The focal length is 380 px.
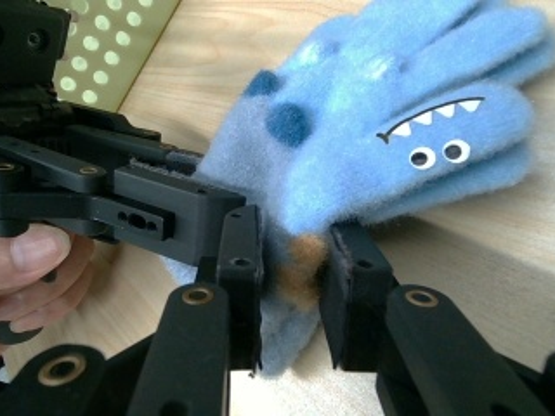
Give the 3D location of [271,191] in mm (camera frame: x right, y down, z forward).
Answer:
(-2, -5, 116)

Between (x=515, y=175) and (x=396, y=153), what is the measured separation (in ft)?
0.099

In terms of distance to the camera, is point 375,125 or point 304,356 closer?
point 375,125

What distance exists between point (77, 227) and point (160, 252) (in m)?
0.029

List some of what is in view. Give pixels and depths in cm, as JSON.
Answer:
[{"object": "glove", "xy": [403, 130], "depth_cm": 8.4}]

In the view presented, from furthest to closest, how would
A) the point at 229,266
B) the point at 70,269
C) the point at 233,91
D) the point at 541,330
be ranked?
1. the point at 233,91
2. the point at 70,269
3. the point at 541,330
4. the point at 229,266

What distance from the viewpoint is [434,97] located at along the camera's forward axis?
8.7 centimetres

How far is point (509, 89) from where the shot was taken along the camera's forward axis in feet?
0.269

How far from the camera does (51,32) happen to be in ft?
0.496

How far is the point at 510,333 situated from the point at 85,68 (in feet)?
0.842

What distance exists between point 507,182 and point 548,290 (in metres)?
0.027

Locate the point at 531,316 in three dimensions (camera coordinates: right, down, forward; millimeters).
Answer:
(60, 26, 93)

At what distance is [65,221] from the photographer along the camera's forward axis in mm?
113

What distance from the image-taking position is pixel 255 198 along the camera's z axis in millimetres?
119

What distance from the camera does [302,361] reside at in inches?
4.40

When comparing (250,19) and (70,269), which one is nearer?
(70,269)

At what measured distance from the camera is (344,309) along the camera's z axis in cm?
7.4

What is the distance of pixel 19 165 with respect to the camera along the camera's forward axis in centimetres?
10.8
